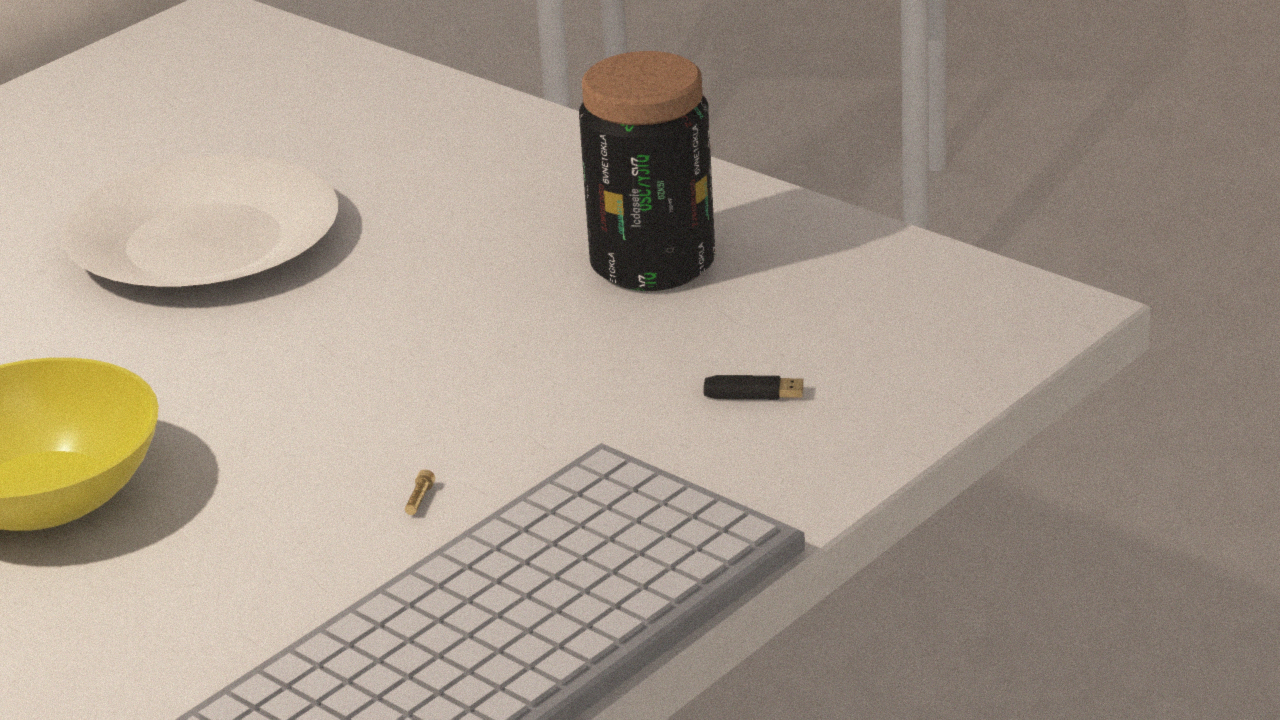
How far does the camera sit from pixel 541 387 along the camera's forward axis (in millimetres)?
1506

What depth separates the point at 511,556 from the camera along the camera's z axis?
134.8 cm

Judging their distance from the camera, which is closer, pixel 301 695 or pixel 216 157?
pixel 301 695

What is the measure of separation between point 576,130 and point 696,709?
947 millimetres

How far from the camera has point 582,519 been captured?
4.489ft

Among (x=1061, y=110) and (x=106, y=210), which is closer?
(x=106, y=210)

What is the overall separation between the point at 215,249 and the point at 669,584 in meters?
0.449

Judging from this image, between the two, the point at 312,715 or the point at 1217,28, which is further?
the point at 1217,28

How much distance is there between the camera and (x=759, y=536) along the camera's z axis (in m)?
1.348

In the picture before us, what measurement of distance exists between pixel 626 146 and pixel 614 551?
0.279 m

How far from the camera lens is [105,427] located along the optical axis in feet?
4.809

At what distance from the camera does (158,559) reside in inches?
54.69

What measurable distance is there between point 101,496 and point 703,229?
1.227ft

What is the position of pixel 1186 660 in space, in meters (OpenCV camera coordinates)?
(0.496, 0.273, 2.609)

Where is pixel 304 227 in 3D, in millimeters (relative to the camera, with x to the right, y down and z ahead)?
(-192, -76, 1648)

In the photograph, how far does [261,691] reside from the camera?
1267 millimetres

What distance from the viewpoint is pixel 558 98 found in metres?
3.044
